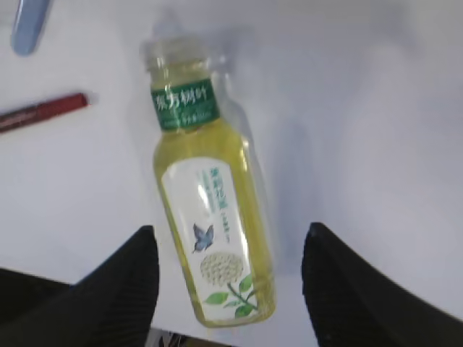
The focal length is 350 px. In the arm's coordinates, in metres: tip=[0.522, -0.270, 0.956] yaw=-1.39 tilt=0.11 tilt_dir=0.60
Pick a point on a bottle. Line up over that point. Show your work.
Bottle: at (208, 187)
Where the gripper would land: (233, 143)
Offset right in the image: about -0.015 m
Offset up in the image: about -0.023 m
Image right, in the arm's axes = (cos(yaw), sin(yaw)) = (cos(-1.39), sin(-1.39)) = (0.180, -0.984)
Image up, in the arm's axes = (-sin(yaw), cos(yaw)) = (0.984, 0.180)
Move = offset right * image right + offset up * image up = -0.015 * (0.180, -0.984) + (-0.023) * (0.984, 0.180) = (-0.025, 0.011) m
Goal = tip + move = (0.522, -0.270) + (-0.025, 0.011) = (0.497, -0.259) m
Distance to move = sqrt((-0.025)^2 + 0.011^2) = 0.027 m
Lined up to begin with (within 0.02 m)? 0.027 >= 0.02, so no
